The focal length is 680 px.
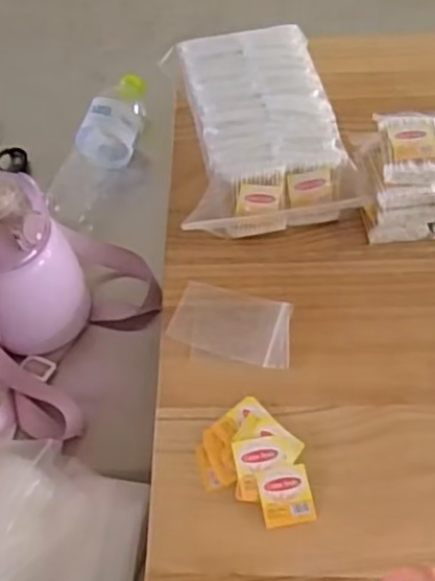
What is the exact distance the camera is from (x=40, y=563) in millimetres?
507

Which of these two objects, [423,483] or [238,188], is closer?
[423,483]

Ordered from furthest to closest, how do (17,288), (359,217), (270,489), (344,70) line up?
(344,70), (359,217), (17,288), (270,489)

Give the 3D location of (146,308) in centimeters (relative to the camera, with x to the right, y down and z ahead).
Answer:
(-6.9, 1.7, 65.8)

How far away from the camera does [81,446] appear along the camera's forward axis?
24.66 inches

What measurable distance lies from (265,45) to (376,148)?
16.2 centimetres

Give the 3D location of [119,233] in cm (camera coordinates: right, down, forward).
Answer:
(-11.4, -6.6, 79.2)

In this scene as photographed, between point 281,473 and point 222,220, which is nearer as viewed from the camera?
point 281,473

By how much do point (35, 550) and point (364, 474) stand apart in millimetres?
261

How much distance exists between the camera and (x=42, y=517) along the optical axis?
520 millimetres

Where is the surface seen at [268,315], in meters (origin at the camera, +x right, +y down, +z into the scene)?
(0.045, 0.022, 0.602)

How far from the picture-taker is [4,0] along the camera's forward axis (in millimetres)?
1794

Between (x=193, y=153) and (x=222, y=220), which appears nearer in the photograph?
(x=222, y=220)

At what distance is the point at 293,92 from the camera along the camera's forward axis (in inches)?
26.16

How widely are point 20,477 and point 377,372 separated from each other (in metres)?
0.31

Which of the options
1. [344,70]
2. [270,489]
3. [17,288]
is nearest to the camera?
[270,489]

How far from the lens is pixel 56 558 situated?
1.671 feet

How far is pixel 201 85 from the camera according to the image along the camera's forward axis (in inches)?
26.85

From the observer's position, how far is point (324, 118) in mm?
647

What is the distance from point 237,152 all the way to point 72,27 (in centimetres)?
124.9

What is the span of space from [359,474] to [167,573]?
165 mm

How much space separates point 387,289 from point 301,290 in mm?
77

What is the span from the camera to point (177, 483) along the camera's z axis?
1.713ft
